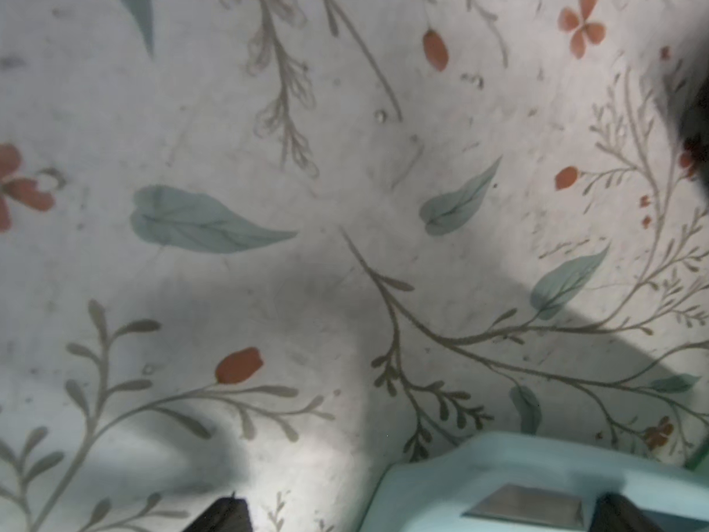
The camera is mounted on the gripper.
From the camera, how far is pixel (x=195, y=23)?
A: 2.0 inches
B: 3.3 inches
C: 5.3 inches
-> B
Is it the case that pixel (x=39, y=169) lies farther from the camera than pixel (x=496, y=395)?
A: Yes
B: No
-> B
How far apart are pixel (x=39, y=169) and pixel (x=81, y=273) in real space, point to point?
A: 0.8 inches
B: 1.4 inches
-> A
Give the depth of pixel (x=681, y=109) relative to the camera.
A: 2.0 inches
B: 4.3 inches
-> B
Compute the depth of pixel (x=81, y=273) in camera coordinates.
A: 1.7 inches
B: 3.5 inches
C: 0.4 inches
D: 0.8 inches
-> B
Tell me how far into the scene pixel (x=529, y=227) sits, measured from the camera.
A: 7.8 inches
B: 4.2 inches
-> B
